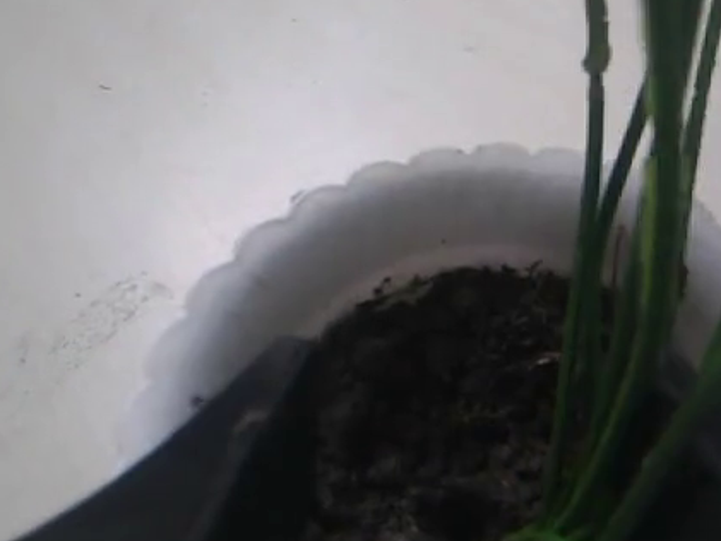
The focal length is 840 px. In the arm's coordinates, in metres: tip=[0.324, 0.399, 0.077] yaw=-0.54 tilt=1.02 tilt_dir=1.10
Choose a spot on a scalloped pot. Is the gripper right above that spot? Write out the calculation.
Scalloped pot: pixel (355, 249)
Going straight down, the gripper lands at: (488, 492)
Gap right in the image ~ -0.027 m
Gap up in the image ~ 0.047 m
Image right, in the arm's axes = (cos(yaw), sin(yaw)) = (cos(-0.54), sin(-0.54)) = (0.858, -0.514)
Image up, in the arm's axes = (-sin(yaw), cos(yaw)) = (0.514, 0.858)
Move = gap right * image right + gap up * image up = -0.027 * (0.858, -0.514) + 0.047 * (0.514, 0.858) = (0.001, 0.054) m
Target = tip + move = (0.324, 0.399) + (0.001, 0.054) = (0.325, 0.453) m
Distance to move = sqrt(0.001**2 + 0.054**2) = 0.054 m
Lined up (within 0.02 m)? 0.054 >= 0.02, so no
